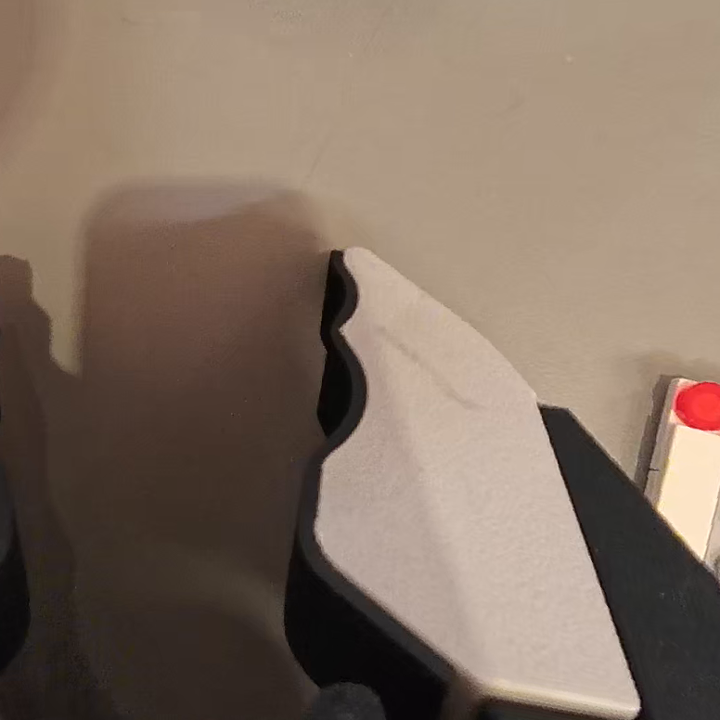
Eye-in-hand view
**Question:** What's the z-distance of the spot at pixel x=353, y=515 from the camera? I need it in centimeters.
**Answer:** approx. 8.0 centimeters

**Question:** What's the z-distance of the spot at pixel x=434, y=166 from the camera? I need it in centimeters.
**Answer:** approx. 15.2 centimeters

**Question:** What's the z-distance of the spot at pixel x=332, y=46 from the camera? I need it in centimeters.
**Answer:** approx. 15.4 centimeters

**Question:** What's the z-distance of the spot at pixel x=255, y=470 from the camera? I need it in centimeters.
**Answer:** approx. 14.1 centimeters

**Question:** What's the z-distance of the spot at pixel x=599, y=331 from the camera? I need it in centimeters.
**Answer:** approx. 15.0 centimeters

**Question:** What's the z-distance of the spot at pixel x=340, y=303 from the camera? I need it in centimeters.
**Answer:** approx. 12.5 centimeters

